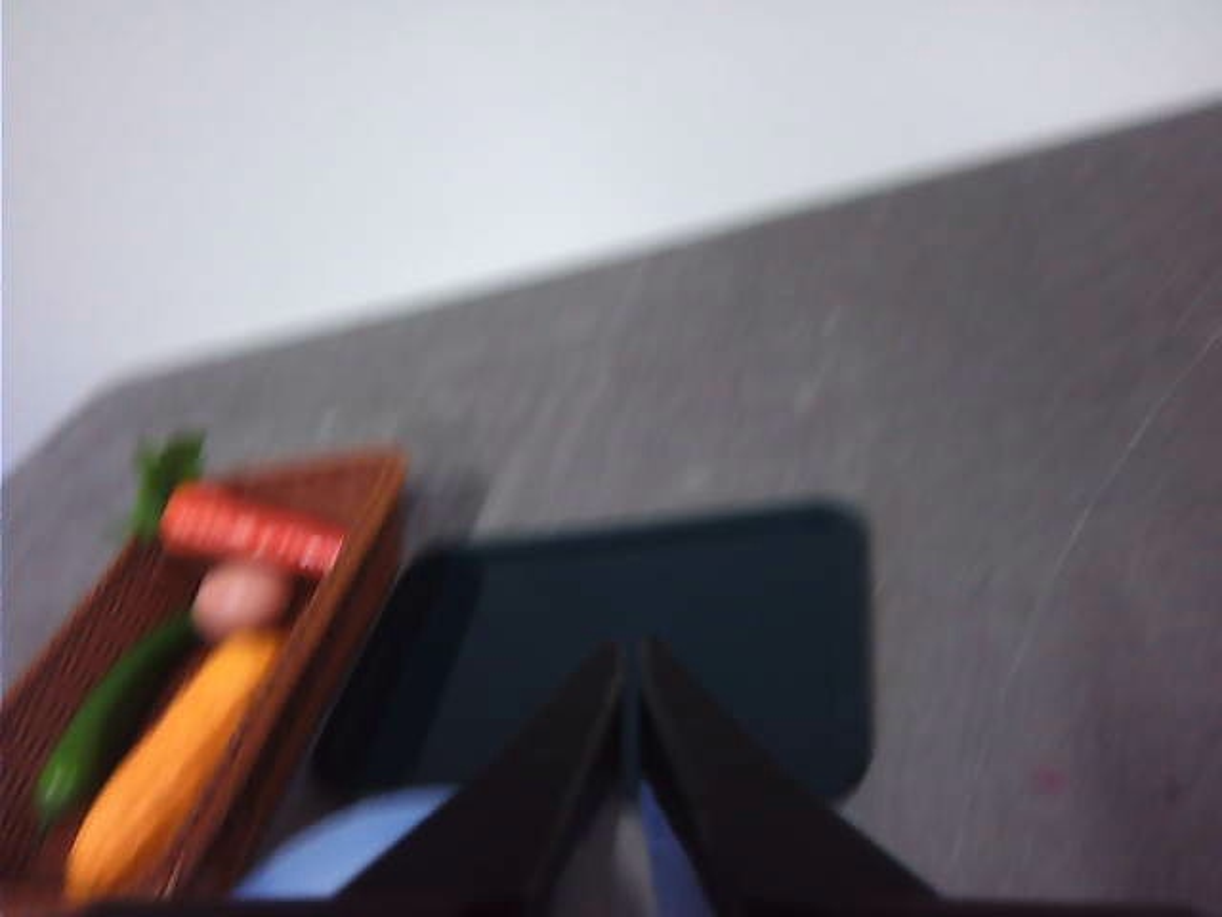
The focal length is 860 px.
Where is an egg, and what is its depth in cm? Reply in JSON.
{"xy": [243, 593], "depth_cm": 48.3}
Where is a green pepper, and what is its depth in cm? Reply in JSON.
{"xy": [100, 734], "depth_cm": 43.7}
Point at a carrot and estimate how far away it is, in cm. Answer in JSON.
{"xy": [205, 520], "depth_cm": 52.6}
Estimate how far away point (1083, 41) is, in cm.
61.7
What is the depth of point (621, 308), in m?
0.699
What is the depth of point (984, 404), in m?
0.460
